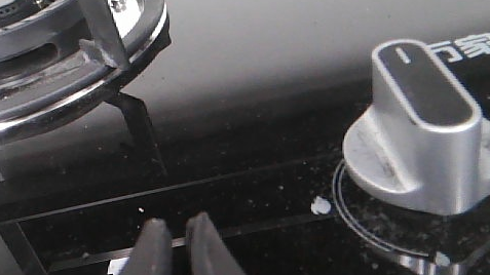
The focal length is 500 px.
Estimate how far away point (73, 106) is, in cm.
27.1
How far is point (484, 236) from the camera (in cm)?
14.5
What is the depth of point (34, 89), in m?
0.269
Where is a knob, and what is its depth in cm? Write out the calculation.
Pixel: (422, 151)
Edge pixels: (358, 184), (466, 92)
Apparent size = √((466 - 358)² + (184 - 92)²) = 142 px
Physical size ≈ 3.7 cm
Depth = focal length × physical size / apparent size = 500 × 3.7 / 142 = 13.0 cm
